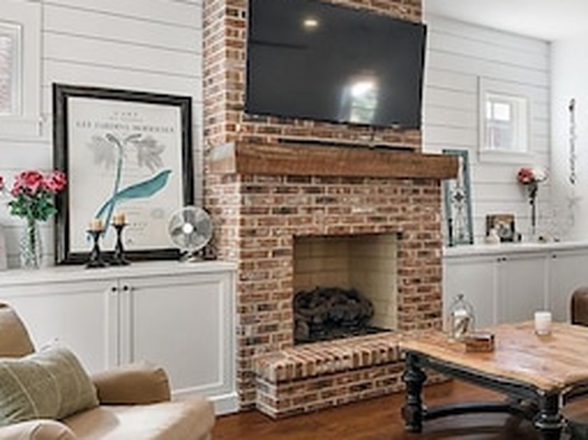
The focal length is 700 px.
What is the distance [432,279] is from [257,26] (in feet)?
6.73

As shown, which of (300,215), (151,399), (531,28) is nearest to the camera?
(151,399)

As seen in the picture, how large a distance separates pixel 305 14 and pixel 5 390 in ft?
9.29

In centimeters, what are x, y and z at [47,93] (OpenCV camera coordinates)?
(-129, -70, 418)

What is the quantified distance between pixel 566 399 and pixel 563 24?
3.77 m

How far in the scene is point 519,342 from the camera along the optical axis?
3.48 meters

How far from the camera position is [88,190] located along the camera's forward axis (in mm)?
4233

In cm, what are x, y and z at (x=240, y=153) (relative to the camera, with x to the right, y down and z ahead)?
(-27, -38, 410)

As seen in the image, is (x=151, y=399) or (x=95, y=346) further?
(x=95, y=346)

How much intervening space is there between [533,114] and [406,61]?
1886 mm

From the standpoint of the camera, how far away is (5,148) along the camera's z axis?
4.11m

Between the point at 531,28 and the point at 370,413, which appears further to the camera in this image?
the point at 531,28

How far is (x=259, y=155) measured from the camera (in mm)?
4136

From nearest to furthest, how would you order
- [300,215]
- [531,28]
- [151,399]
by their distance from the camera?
1. [151,399]
2. [300,215]
3. [531,28]

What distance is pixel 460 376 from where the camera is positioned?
323cm

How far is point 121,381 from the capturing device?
117 inches

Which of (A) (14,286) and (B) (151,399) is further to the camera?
(A) (14,286)

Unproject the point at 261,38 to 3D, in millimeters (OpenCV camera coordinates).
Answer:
(-164, -1098, 4333)

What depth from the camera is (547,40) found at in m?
6.08

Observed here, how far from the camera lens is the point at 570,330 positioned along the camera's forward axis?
3676mm

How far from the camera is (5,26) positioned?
409 centimetres

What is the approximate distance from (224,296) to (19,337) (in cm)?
147

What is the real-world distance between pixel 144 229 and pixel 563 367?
8.26 ft
